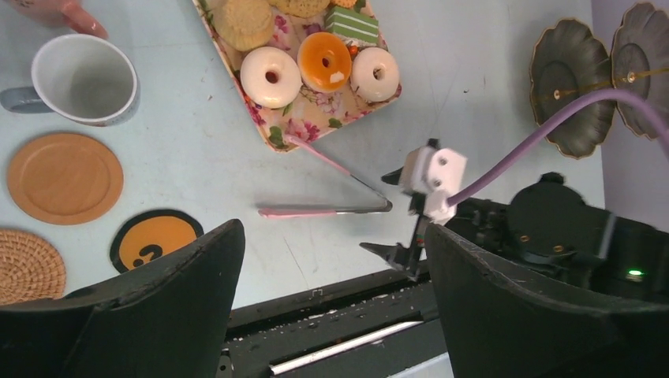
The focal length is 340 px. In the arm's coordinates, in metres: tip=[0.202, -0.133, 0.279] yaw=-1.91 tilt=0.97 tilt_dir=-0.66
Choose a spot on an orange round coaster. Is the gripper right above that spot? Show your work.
Orange round coaster: at (63, 172)
Where the gripper would land: (239, 208)
Gap right in the picture ~ -0.168 m
Gap up in the picture ~ 0.038 m
Picture right, in the arm's axes = (cos(yaw), sin(yaw)) = (cos(-1.91), sin(-1.91)) = (-0.333, -0.943)
Picture up, in the arm's axes = (-sin(yaw), cos(yaw)) = (0.943, -0.333)
Move = gap right * picture right + gap up * picture up = -0.168 * (-0.333, -0.943) + 0.038 * (0.943, -0.333) = (0.092, 0.146) m
Target = tip + move = (0.202, -0.133) + (0.092, 0.146) = (0.294, 0.013) m
Length of the move = sqrt(0.092**2 + 0.146**2) = 0.173 m
Lined up (within 0.02 m)? 0.173 >= 0.02, so no
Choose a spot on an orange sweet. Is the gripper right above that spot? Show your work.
Orange sweet: at (323, 55)
Where the gripper would land: (239, 208)
Gap right in the picture ~ 0.092 m
Gap up in the picture ~ 0.182 m
Picture right, in the arm's axes = (cos(yaw), sin(yaw)) = (cos(-1.91), sin(-1.91)) = (-0.333, -0.943)
Picture up, in the arm's axes = (-sin(yaw), cos(yaw)) = (0.943, -0.333)
Move = gap right * picture right + gap up * picture up = 0.092 * (-0.333, -0.943) + 0.182 * (0.943, -0.333) = (0.141, -0.147) m
Target = tip + move = (0.202, -0.133) + (0.141, -0.147) = (0.343, -0.280) m
Length of the move = sqrt(0.141**2 + (-0.147)**2) = 0.204 m
Lined up (within 0.02 m)? 0.204 >= 0.02, so no
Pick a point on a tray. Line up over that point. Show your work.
Tray: at (319, 113)
Where the gripper would land: (239, 208)
Gap right in the picture ~ 0.098 m
Gap up in the picture ~ 0.119 m
Picture right, in the arm's axes = (cos(yaw), sin(yaw)) = (cos(-1.91), sin(-1.91)) = (-0.333, -0.943)
Picture up, in the arm's axes = (-sin(yaw), cos(yaw)) = (0.943, -0.333)
Move = gap right * picture right + gap up * picture up = 0.098 * (-0.333, -0.943) + 0.119 * (0.943, -0.333) = (0.080, -0.132) m
Target = tip + move = (0.202, -0.133) + (0.080, -0.132) = (0.282, -0.265) m
Length of the move = sqrt(0.080**2 + (-0.132)**2) = 0.154 m
Already lined up (within 0.02 m)? 0.154 >= 0.02, so no
